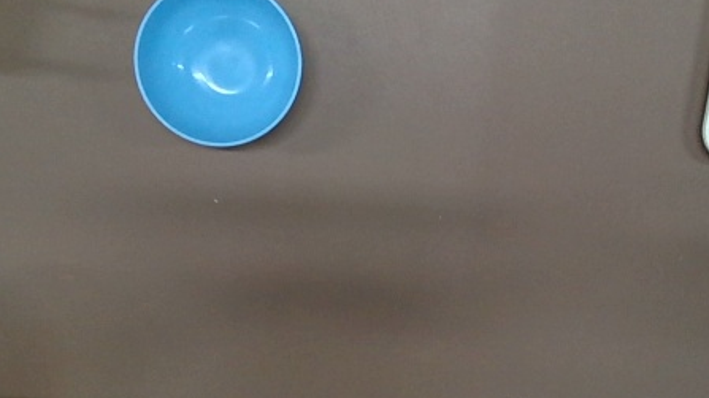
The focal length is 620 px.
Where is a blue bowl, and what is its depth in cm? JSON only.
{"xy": [219, 61], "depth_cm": 53.3}
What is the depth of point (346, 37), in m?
0.54
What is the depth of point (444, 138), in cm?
56.0
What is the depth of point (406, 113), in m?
0.56
